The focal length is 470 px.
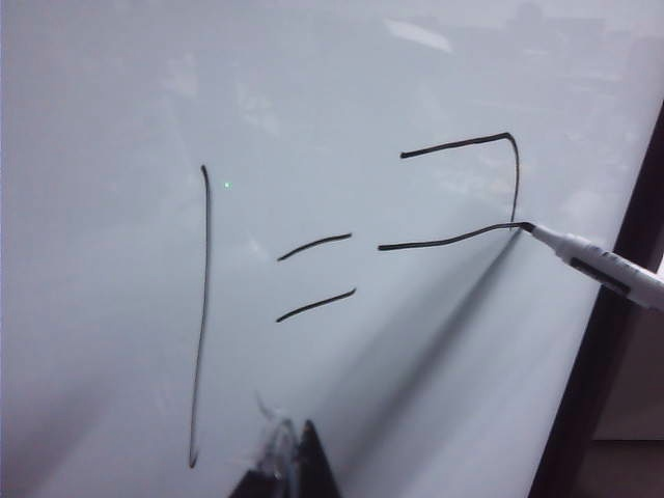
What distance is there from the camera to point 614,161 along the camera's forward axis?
10.70 inches

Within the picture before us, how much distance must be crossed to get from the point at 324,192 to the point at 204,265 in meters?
0.051

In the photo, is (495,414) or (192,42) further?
(495,414)

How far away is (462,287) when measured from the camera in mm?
246

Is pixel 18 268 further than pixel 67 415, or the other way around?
pixel 67 415

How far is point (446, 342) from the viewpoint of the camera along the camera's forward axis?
25.8cm

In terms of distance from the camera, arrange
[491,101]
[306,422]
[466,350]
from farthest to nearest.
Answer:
[466,350]
[306,422]
[491,101]

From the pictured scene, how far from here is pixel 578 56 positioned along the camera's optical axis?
0.727 feet

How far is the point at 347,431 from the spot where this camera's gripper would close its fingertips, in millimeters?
158

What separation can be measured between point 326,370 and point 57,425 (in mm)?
106

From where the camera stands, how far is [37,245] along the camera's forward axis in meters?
0.135

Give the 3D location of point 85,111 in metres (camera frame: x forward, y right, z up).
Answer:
(0.128, -0.069, 0.038)

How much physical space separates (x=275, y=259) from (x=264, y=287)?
12mm

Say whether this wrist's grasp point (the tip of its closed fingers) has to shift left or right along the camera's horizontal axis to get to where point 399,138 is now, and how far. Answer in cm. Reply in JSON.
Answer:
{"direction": "right", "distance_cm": 3.3}

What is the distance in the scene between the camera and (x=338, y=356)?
0.713 ft

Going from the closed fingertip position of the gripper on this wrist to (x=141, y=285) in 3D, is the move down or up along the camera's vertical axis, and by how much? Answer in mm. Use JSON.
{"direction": "up", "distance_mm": 26}

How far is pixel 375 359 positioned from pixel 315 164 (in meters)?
0.108

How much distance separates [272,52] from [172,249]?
0.071 meters

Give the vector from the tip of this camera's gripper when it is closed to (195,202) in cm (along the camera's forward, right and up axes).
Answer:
(5.9, -3.8, 5.3)

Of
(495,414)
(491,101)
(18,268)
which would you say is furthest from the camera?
(495,414)

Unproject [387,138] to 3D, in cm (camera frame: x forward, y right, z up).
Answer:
(18.3, 1.8, 4.4)

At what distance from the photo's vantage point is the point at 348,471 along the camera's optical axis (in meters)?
0.257

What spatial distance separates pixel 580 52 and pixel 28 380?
259mm

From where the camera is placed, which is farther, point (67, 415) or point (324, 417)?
point (324, 417)

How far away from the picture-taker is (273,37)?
146mm

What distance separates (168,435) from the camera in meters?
0.185

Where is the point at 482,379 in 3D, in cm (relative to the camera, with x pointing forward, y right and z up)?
(29.3, 8.8, -8.0)
